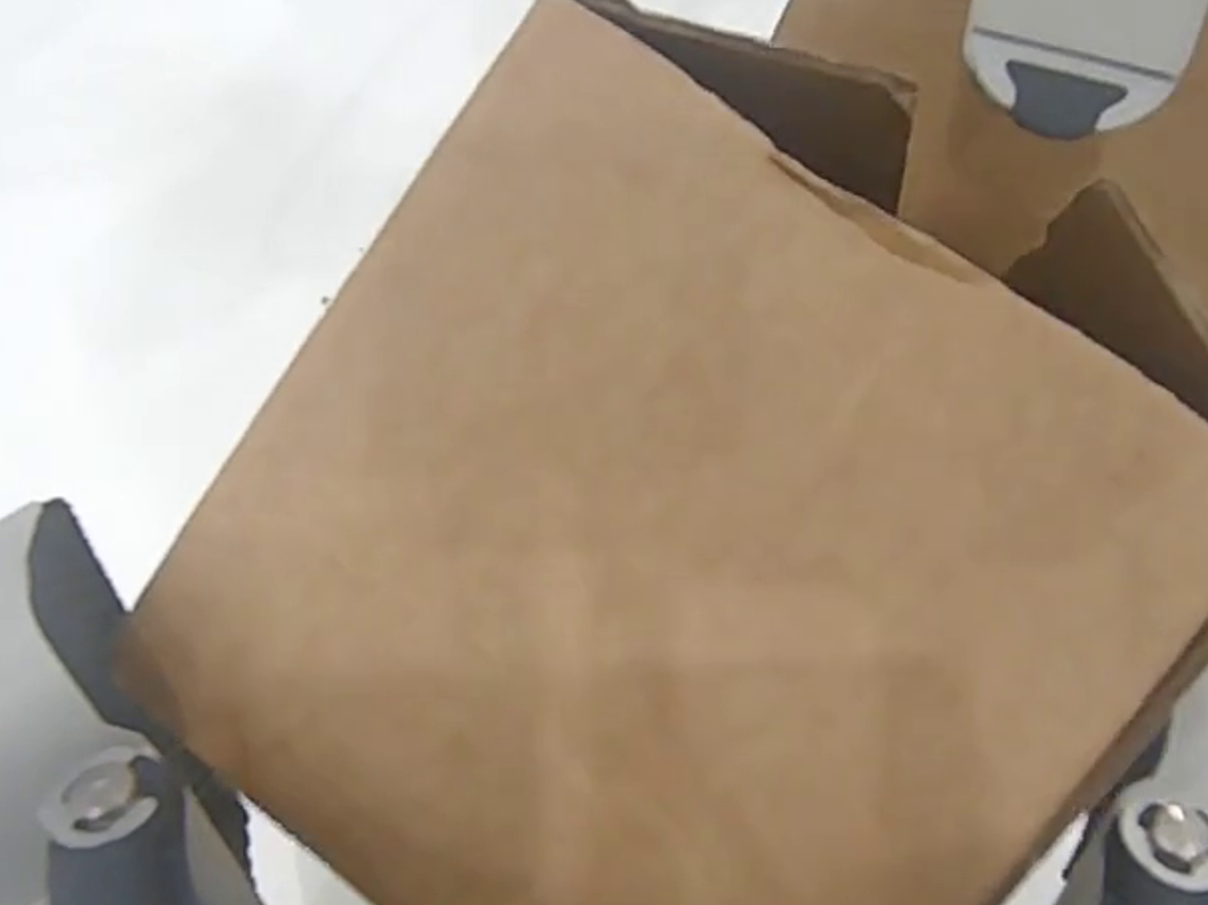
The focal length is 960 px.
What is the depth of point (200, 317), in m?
0.204
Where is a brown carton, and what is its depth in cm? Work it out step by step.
Position in the image: (682, 587)
Edges: (376, 243), (1069, 816)
Apparent size = √((1069 - 376)² + (816 - 243)²) = 899 px
Real size ≈ 7.8 cm
Depth = focal length × real size / apparent size = 960 × 7.8 / 899 = 8.3 cm
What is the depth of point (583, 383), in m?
0.084
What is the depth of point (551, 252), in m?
0.084
